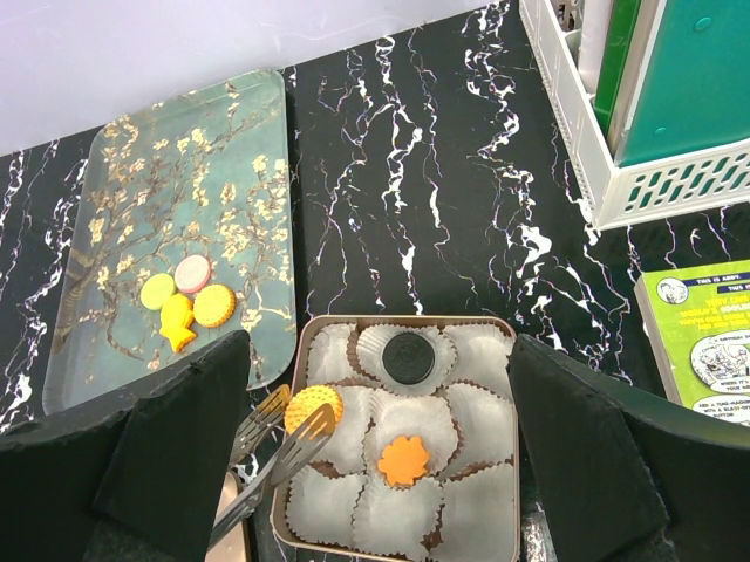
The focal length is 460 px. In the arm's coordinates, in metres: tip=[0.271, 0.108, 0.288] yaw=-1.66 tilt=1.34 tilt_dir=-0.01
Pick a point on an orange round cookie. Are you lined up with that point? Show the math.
Orange round cookie: at (212, 307)
Going straight down, the gripper lands at: (471, 442)
Offset right in the image ≈ -0.261 m
Offset up in the image ≈ 0.147 m
Image right, in the arm's axes = (cos(yaw), sin(yaw)) = (cos(-1.66), sin(-1.66)) = (-0.089, -0.996)
Image up, in the arm's axes = (-sin(yaw), cos(yaw)) = (0.996, -0.089)
Move = offset right · image right + offset up · image up = -0.261 · (-0.089, -0.996) + 0.147 · (0.996, -0.089) = (0.170, 0.247) m
New position = tip + move = (0.271, 0.108) + (0.170, 0.247) = (0.441, 0.355) m
Distance to move = √(0.170² + 0.247²) = 0.300 m
Lined up (within 0.02 m)? 0.300 ≥ 0.02, so no
